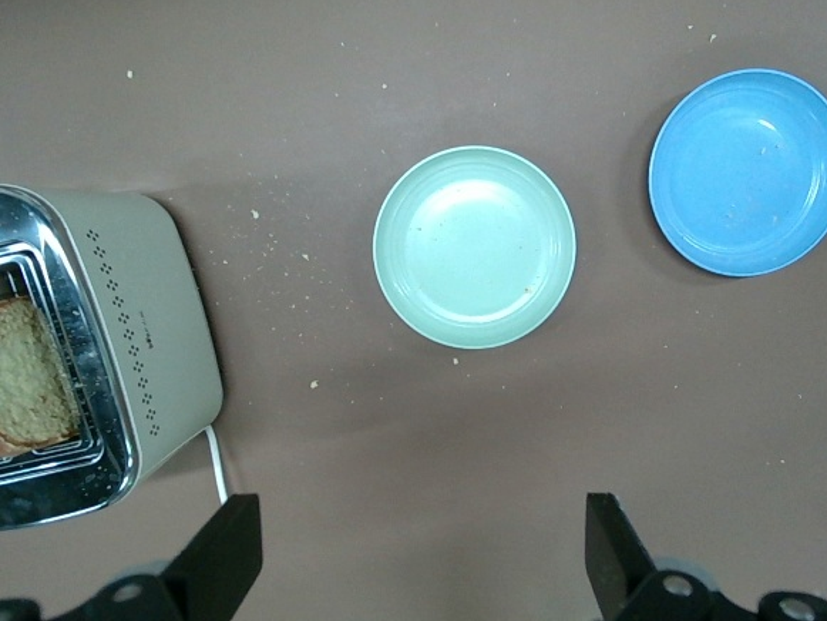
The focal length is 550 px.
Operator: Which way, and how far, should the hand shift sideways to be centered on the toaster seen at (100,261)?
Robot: left by 26.1 cm
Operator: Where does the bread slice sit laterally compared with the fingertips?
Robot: left by 28.7 cm
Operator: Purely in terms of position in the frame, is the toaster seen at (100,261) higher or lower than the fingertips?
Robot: higher
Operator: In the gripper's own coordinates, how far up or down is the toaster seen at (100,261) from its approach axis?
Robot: up by 6.7 cm
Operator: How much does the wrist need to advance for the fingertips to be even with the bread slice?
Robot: roughly 21.9 cm
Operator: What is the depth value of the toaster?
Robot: roughly 41.1 cm
